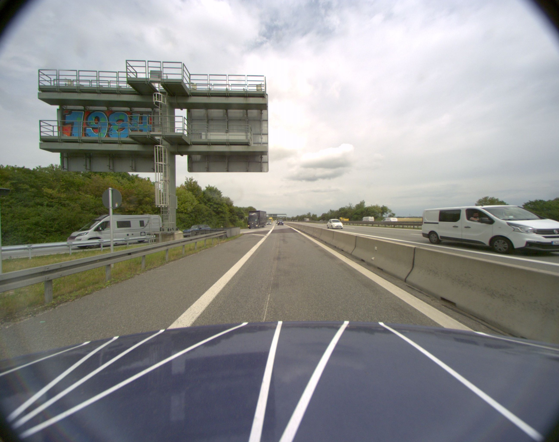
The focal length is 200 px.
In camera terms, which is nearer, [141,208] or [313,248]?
[313,248]

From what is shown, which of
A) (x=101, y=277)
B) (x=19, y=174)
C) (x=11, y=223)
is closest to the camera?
(x=101, y=277)

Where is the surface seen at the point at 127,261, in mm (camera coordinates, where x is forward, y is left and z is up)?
(5884, 4591, -1150)

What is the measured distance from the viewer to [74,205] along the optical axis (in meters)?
20.6

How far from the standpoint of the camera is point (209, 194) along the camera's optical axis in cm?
3953

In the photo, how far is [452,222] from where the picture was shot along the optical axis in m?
9.44

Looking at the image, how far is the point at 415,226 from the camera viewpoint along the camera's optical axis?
11858 mm

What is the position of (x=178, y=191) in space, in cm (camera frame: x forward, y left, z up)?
(3324, 1732, 528)

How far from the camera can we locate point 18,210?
1709cm

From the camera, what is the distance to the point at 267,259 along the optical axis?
8.22m

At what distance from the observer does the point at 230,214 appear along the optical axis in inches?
1939

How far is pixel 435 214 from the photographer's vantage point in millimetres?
10845

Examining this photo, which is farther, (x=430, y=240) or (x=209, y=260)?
(x=430, y=240)

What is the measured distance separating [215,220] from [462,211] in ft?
119

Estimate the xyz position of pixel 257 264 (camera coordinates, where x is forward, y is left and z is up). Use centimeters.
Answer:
(740, 87, -155)

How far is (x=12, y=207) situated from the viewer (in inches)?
681

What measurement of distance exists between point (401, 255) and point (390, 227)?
26783 mm

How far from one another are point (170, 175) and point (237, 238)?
8.05 metres

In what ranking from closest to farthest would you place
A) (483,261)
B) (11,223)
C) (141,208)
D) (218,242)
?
(483,261) → (218,242) → (11,223) → (141,208)

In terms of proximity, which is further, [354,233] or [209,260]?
[354,233]

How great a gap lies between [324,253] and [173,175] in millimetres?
11055

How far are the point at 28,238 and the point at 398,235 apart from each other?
31.3 m

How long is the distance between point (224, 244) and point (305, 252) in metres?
6.83
